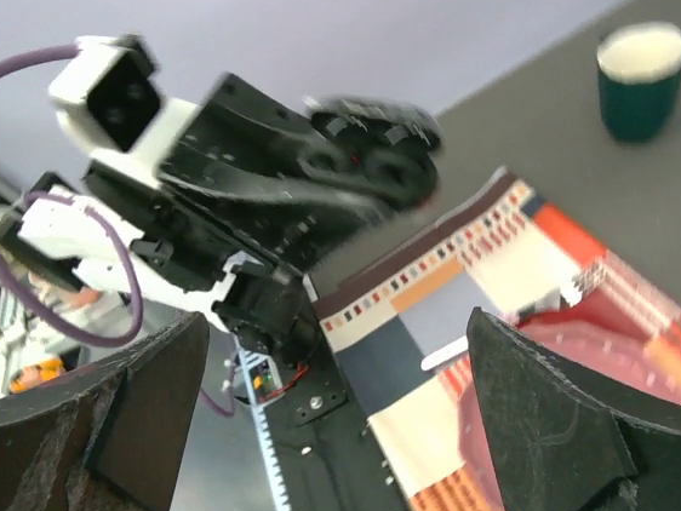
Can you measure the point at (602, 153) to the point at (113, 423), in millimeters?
639 millimeters
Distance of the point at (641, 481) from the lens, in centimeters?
The depth is 6.3 centimeters.
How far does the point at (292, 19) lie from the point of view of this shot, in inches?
It's about 25.0 inches away.
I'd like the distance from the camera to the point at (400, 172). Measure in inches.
Approximately 8.2 inches.
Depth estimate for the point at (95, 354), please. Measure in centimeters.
That's 75.2 centimeters.
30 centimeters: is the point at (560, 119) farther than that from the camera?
Yes.
